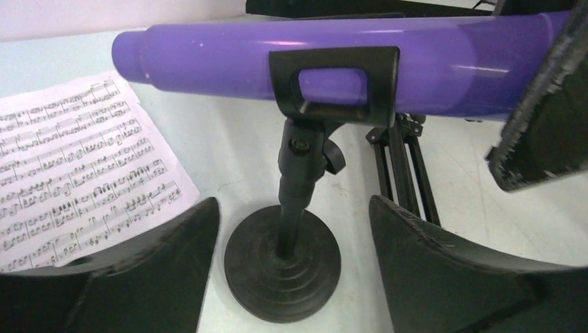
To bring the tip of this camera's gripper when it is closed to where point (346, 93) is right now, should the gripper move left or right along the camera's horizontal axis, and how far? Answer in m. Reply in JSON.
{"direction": "right", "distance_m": 0.021}

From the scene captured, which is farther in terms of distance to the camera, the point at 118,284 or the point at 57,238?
the point at 57,238

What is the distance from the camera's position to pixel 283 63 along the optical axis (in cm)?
11.7

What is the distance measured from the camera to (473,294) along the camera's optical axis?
62 millimetres

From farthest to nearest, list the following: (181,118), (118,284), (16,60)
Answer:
(16,60)
(181,118)
(118,284)

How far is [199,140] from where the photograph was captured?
0.382 metres

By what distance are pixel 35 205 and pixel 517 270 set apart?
15.92 inches

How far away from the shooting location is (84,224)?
301 mm

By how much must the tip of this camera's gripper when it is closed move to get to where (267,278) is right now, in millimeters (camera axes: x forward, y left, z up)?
(117, 24, -82)

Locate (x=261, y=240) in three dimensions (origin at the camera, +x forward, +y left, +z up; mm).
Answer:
(283, 33, -69)

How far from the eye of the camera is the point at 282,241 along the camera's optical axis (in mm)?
253

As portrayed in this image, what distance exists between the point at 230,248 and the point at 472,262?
24.4 cm

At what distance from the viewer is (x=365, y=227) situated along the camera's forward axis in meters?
0.323

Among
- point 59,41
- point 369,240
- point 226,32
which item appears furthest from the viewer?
point 59,41

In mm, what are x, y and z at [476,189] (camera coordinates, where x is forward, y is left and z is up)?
(366, -224, -27)

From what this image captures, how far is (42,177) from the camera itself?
0.331 meters

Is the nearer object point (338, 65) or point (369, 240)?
point (338, 65)

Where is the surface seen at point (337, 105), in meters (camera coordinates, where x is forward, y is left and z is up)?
(0.119, -0.017, 0.025)

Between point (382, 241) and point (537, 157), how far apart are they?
0.209 ft

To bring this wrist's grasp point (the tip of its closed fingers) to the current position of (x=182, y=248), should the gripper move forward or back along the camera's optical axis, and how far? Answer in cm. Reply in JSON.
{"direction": "back", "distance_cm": 4.9}

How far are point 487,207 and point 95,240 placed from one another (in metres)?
0.430

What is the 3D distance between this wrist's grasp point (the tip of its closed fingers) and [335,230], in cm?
18.1

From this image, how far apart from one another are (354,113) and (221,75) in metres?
0.059

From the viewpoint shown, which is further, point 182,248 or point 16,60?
point 16,60

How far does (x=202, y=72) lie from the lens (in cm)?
13.1

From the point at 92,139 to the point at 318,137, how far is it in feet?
1.129

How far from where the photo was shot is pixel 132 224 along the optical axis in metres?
0.304
